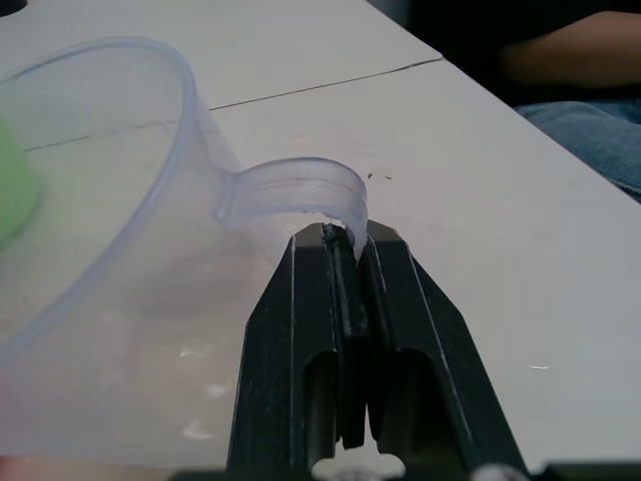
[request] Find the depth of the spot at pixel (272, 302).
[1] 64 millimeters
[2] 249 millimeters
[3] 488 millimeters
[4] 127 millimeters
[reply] 1
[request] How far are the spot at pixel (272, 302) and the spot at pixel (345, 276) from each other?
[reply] 13 millimeters
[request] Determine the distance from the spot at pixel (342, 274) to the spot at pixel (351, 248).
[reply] 8 millimeters
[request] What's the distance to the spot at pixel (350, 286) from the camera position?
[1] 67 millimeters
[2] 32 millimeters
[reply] 1
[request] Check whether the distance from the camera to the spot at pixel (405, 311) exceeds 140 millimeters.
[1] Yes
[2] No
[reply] 2
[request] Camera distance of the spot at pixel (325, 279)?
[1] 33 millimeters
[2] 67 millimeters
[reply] 2
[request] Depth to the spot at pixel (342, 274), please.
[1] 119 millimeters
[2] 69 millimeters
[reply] 2
